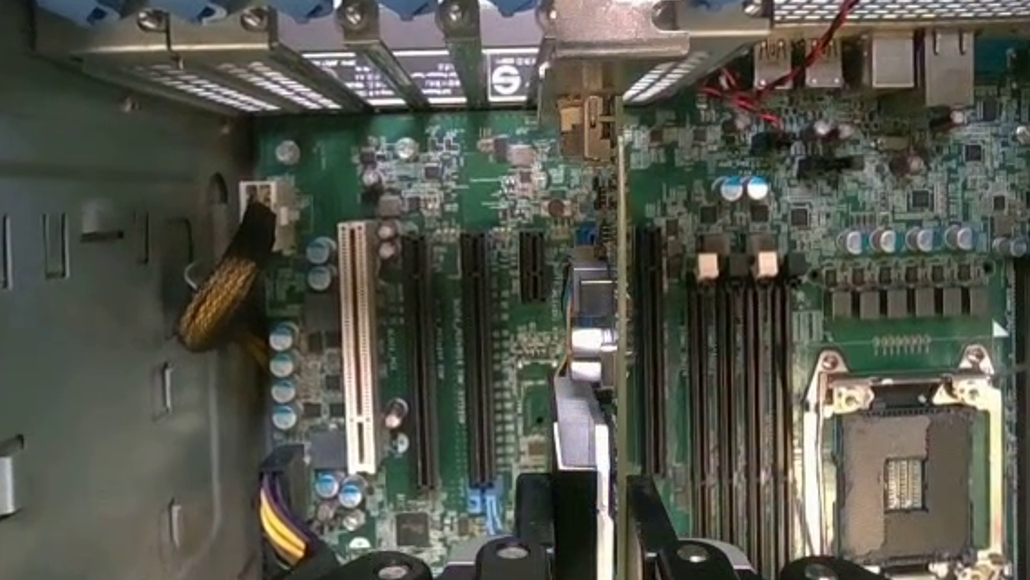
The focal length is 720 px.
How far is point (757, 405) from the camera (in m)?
0.256
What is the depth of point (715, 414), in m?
0.258
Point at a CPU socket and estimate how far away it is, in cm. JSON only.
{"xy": [904, 473], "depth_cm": 26.2}
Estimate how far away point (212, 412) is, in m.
0.223
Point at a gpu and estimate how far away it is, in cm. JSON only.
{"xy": [581, 412], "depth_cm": 13.6}
